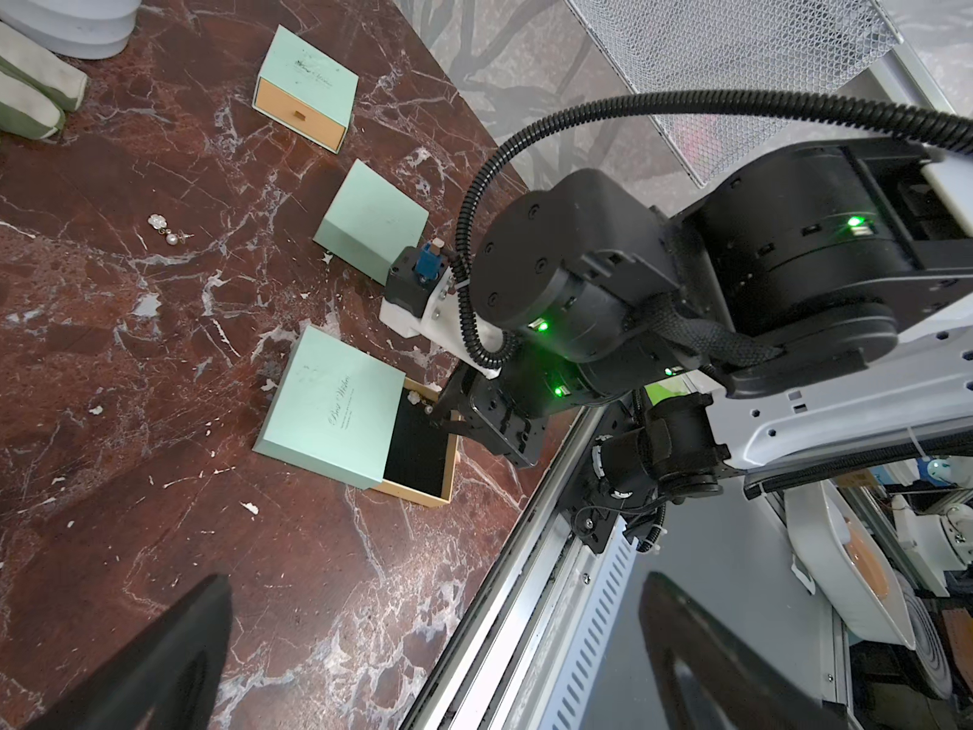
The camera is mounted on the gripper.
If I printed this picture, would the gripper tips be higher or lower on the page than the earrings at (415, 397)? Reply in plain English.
The gripper tips are lower in the picture.
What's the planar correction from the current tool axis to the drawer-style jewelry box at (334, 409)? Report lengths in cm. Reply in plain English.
The gripper should go 7.7 cm left and 8.2 cm down.
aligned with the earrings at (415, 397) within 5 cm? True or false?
False
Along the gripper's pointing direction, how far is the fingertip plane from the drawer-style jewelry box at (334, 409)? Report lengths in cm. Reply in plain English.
20.1 cm more.
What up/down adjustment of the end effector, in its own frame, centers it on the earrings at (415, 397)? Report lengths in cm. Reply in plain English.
The up/down move of the end effector in its own frame that lines it up with the earrings at (415, 397) is 10.5 cm down.
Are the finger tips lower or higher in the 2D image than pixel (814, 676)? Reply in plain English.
The finger tips are higher in the 2D image.
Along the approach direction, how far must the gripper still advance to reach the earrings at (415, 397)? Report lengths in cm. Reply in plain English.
The earrings at (415, 397): 25.6 cm.
